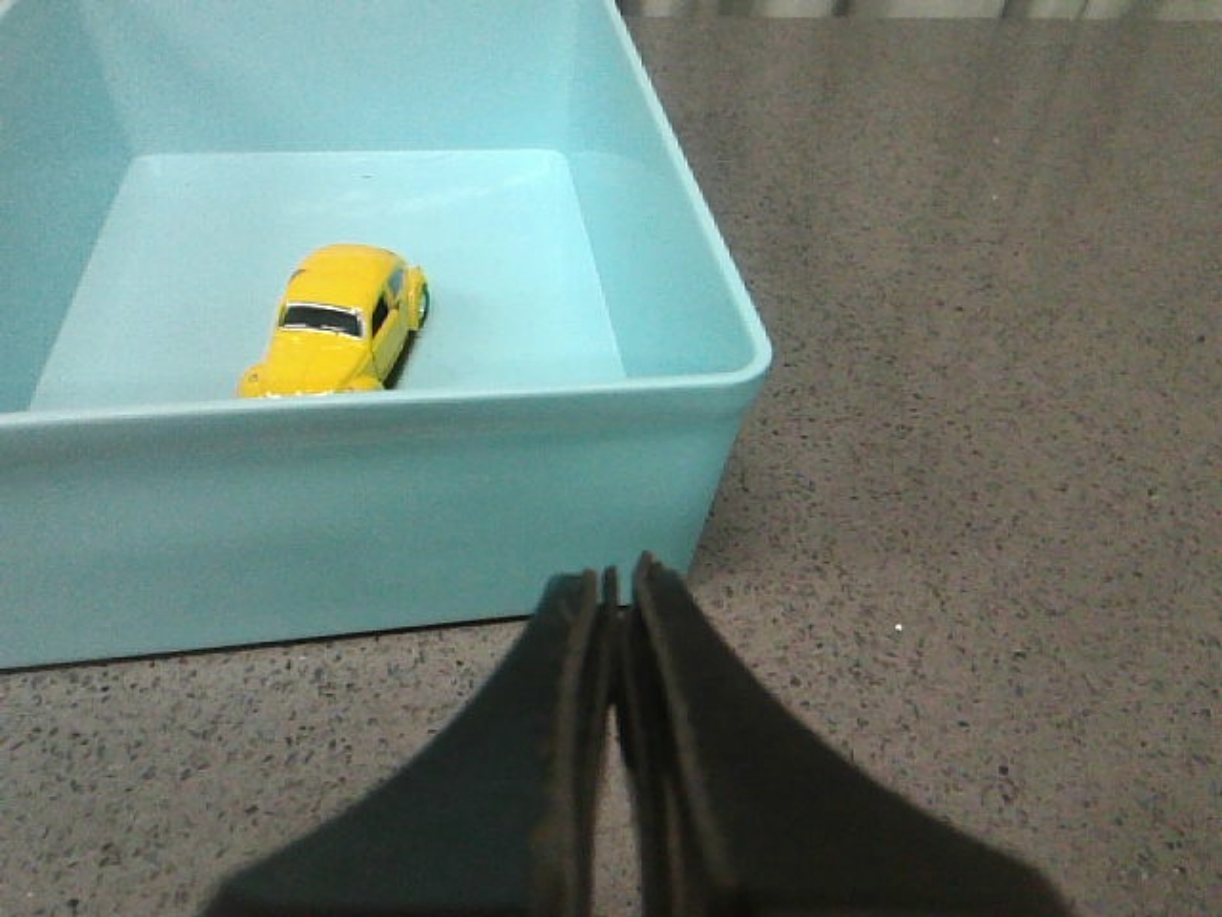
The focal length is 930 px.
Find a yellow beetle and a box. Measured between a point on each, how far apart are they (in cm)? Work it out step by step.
Yellow beetle: pixel (354, 304), depth ≈ 33.1 cm
Box: pixel (188, 144), depth ≈ 47.2 cm
Offset across the image ≈ 15.5 cm
Depth offset = 47.2 - 33.1 = 14.1 cm
Straight-line distance = √(offset across the image² + depth offset²) = √(15.5² + 14.1²) = 21.0 cm
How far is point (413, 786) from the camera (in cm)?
7.1
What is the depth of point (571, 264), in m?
0.42
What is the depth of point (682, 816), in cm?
7.3
